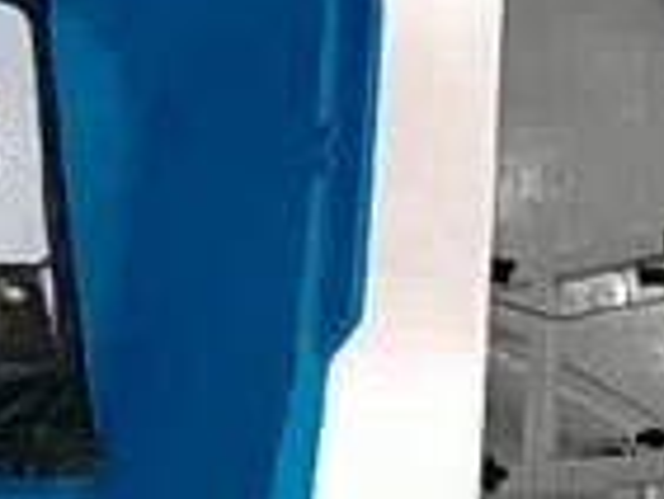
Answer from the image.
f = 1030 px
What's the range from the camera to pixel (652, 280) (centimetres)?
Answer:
Its depth is about 123.3 centimetres.
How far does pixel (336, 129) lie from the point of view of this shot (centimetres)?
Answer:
I'd say 27.8 centimetres.
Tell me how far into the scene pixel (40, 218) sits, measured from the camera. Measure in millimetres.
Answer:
250 millimetres.
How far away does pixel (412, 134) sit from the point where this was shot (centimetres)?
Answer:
Its depth is about 44.1 centimetres.
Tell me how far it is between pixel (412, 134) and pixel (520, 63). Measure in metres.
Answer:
roughly 1.876 metres
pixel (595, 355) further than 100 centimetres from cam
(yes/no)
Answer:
Yes
